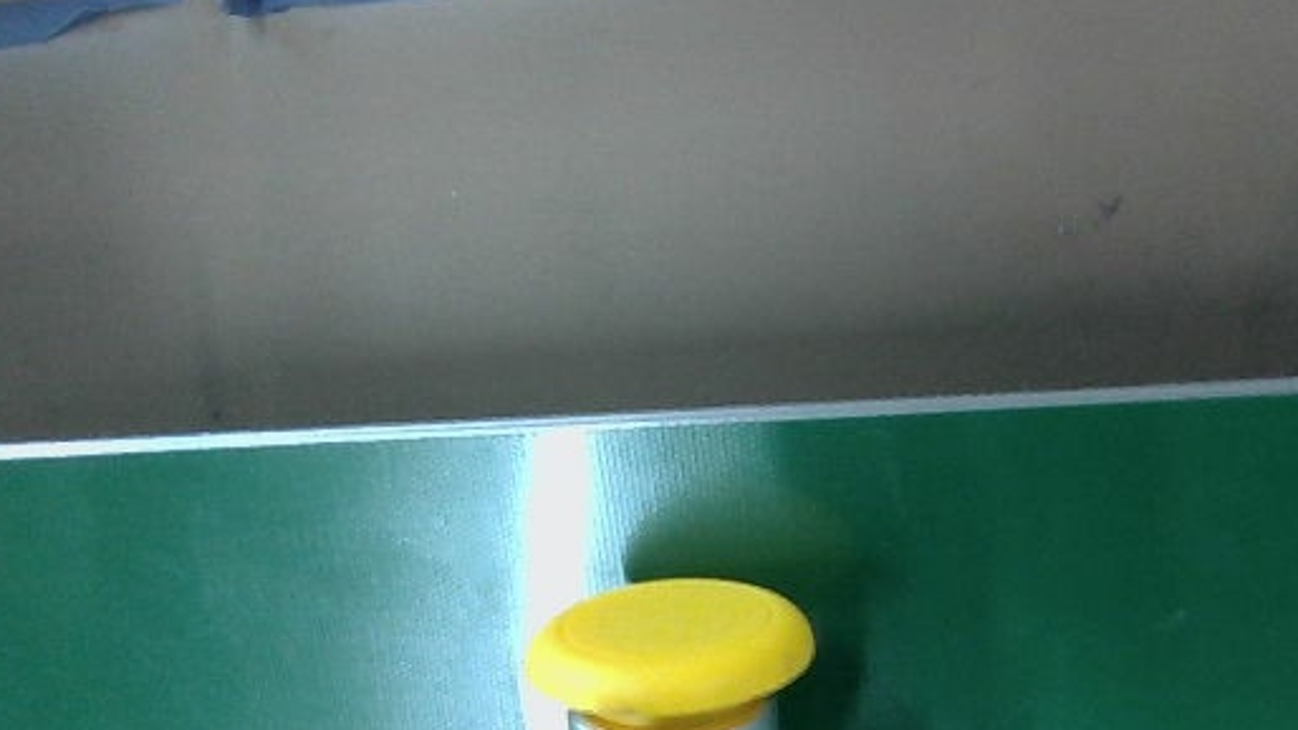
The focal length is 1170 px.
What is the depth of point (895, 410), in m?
0.171
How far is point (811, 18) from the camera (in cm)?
23.3
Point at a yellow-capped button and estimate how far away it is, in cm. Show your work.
Location: (670, 660)
Edges: (529, 659), (809, 659)
Apparent span = 809 - 529 = 280 px
Actual span ≈ 3.9 cm
Distance from the camera = focal length * actual span / apparent span = 1170 * 3.9 / 280 = 16.3 cm
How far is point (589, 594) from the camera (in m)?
0.186
